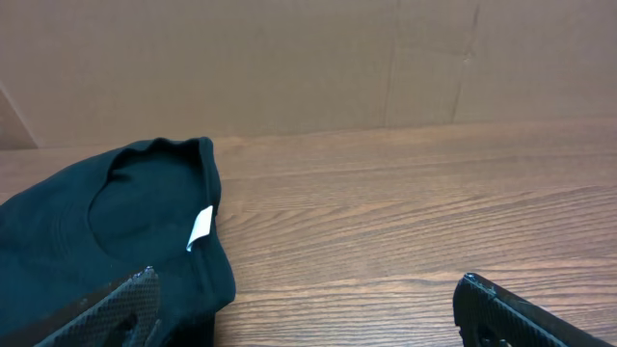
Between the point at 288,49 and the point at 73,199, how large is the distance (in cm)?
40.1

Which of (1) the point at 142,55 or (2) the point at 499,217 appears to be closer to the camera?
(2) the point at 499,217

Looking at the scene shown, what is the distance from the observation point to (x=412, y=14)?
528 mm

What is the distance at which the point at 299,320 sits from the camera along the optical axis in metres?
0.270

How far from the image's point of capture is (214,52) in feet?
1.729

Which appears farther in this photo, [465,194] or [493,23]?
[493,23]

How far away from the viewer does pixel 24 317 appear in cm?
17.7

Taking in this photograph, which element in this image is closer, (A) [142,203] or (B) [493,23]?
(A) [142,203]

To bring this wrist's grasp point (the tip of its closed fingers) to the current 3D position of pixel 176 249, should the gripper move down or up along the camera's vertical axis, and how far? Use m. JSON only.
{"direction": "down", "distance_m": 0.023}

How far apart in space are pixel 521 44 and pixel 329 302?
0.593 meters

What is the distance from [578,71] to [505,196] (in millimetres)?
405

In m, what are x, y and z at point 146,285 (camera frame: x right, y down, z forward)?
(-0.046, 0.031, 0.088)

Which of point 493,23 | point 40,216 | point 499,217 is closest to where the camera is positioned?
point 40,216

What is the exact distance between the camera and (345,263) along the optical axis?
32.5cm

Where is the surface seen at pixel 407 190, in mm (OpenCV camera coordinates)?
(137, 22, 439)

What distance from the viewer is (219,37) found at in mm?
515

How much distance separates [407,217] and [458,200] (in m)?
0.086

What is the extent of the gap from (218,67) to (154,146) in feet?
0.949

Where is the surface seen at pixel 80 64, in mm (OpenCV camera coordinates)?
(-381, -184, 515)

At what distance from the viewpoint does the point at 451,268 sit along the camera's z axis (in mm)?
316

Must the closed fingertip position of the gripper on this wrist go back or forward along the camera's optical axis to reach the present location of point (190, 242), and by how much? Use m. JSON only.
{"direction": "forward", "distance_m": 0.147}

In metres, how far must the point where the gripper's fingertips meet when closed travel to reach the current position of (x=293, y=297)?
0.211

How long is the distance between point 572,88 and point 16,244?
2.878 feet

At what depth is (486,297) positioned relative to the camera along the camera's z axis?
7.9 centimetres

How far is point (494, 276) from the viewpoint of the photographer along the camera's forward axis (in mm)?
306

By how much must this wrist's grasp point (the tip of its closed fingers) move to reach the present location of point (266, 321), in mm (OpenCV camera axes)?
(-36, 93, 174)

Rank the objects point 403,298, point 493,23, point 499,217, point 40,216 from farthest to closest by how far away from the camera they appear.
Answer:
point 493,23, point 499,217, point 403,298, point 40,216
